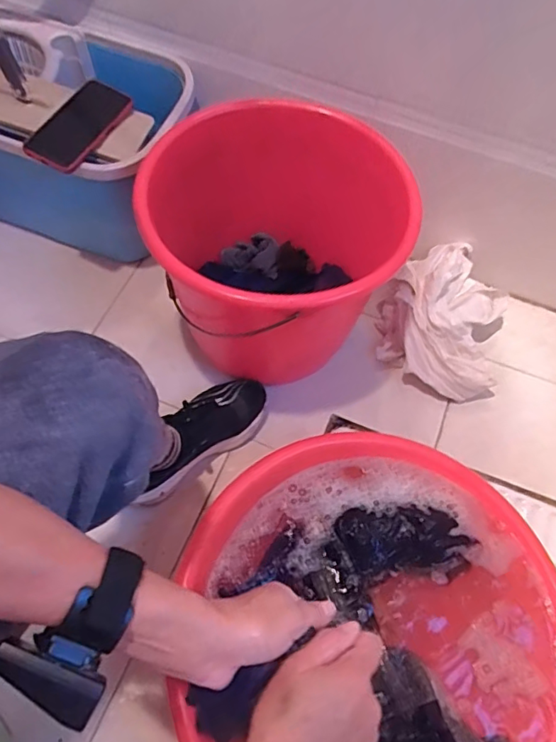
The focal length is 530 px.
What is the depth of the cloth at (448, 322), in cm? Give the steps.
Endpoints: (456, 242), (456, 403)
Actual span ~ 27.7 cm
Apparent span = 403 - 242 = 161 px
Distance from the camera = focal length * actual span / apparent span = 530 * 27.7 / 161 = 91.2 cm
